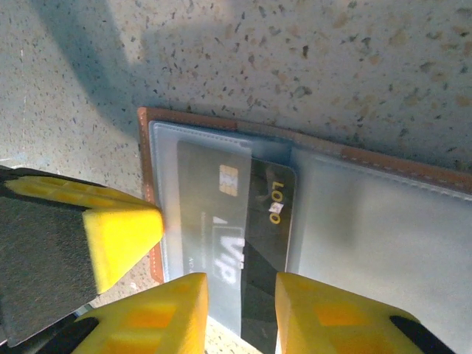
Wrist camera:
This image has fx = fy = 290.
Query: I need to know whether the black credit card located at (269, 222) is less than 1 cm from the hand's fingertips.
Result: No.
